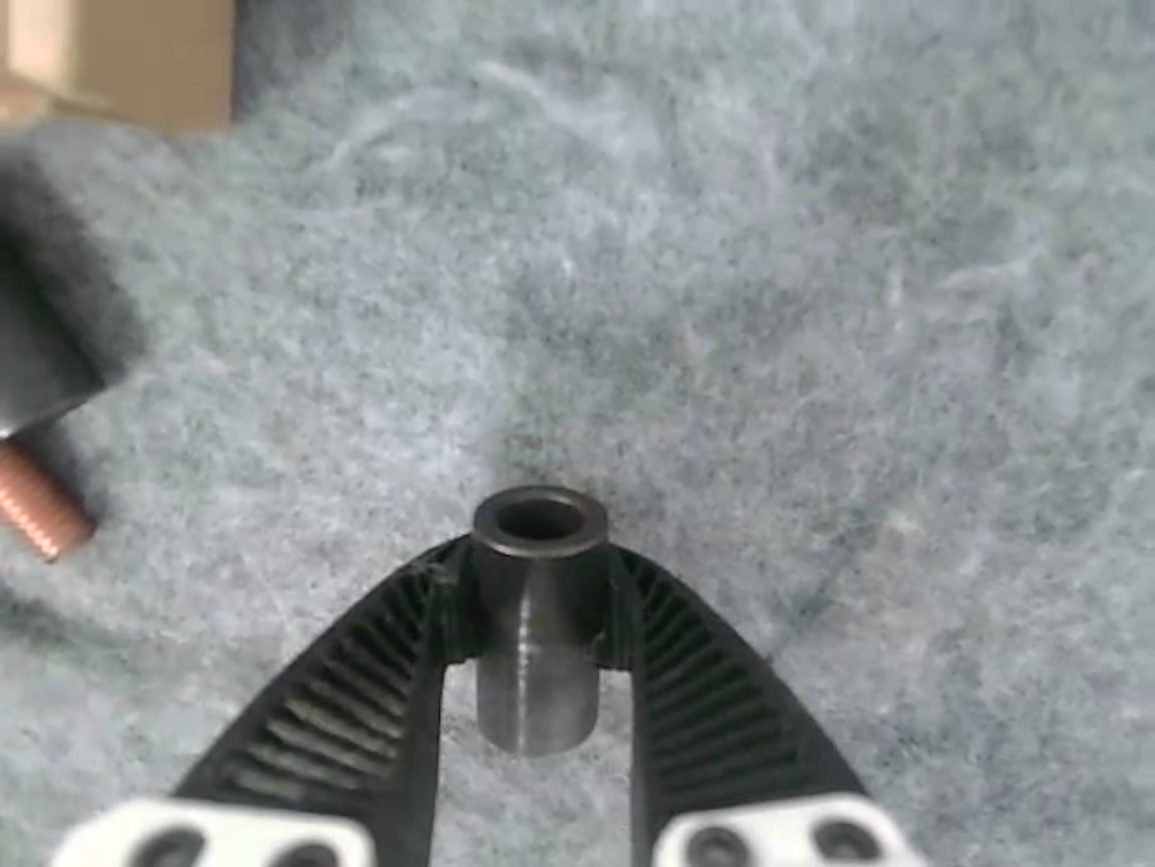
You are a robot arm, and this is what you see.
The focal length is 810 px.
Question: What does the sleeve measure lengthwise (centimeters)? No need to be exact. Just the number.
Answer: 4

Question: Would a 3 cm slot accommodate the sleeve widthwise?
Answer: Yes

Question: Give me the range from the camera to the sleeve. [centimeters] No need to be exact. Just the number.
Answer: 11

